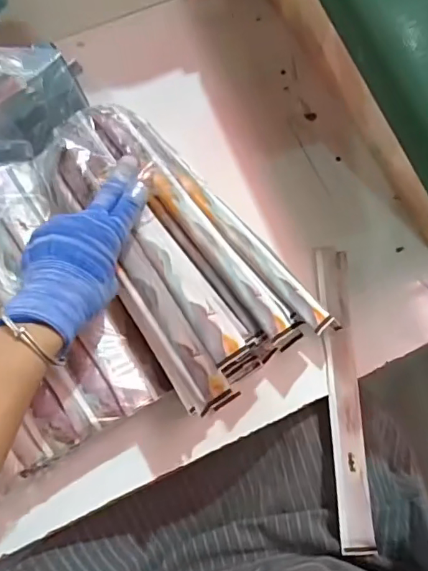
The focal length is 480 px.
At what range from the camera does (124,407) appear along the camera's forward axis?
41.6 cm

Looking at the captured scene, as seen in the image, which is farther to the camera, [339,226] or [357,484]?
[339,226]

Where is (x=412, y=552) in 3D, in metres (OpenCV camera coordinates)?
(0.177, 0.238, 0.433)

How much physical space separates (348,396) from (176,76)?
16.19 inches

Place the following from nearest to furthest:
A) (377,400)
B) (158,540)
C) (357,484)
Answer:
(357,484) → (158,540) → (377,400)

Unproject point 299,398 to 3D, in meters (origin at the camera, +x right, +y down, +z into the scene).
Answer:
(0.081, 0.107, 0.460)

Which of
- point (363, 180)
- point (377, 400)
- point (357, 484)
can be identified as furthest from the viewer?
point (377, 400)

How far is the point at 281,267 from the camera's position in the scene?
0.446 meters

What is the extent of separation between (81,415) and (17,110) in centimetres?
30.3

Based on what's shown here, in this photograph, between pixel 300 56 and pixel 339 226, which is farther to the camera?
pixel 300 56

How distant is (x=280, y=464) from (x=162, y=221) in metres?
0.260

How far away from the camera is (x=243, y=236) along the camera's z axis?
17.65 inches

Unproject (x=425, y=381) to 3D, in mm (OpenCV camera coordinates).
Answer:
(397, 180, 901)

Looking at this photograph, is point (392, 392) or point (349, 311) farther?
point (392, 392)

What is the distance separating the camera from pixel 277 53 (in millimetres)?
585

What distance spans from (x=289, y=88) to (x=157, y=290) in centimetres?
31.2

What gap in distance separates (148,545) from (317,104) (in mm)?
504

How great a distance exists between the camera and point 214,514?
0.506 metres

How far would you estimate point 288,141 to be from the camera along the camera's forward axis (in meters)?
0.538

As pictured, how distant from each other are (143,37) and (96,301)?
0.398 m

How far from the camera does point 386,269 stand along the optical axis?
0.494 meters

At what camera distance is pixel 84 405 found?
0.410m

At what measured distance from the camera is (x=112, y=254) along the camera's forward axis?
380 millimetres
